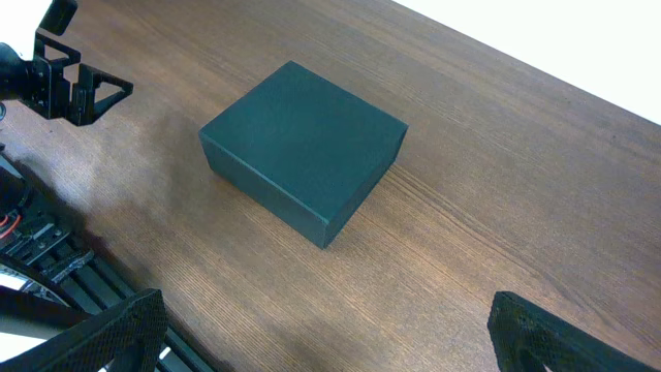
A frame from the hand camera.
Is the gap between the fingertips and the box at pixel (x=302, y=144) smaller than 0.1 metres? -> No
